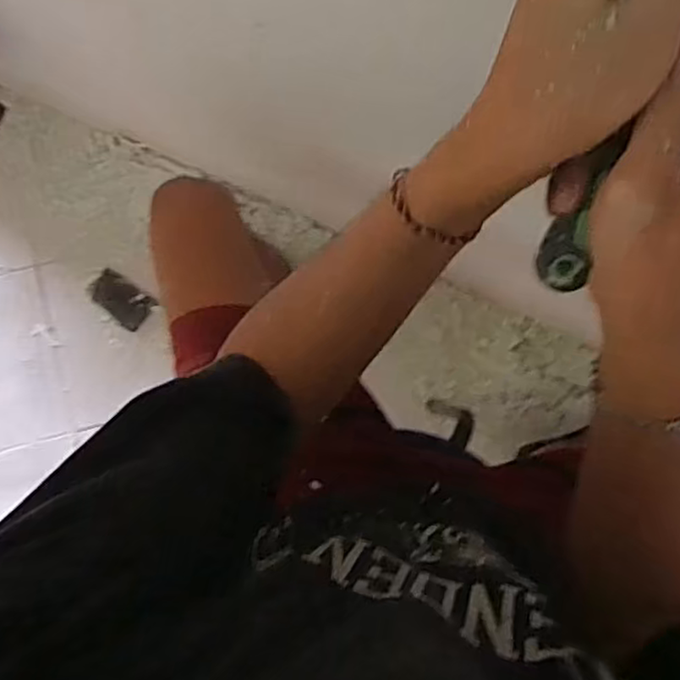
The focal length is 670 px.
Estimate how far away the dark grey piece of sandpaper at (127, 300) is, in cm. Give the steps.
Endpoints: (94, 279), (146, 319)
Actual size: about 11.2 cm
Size in the image = sqrt((146 - 94)^2 + (319 - 279)^2) = 66 px
Depth = focal length * actual size / size in the image = 670 * 11.2 / 66 = 113.7 cm
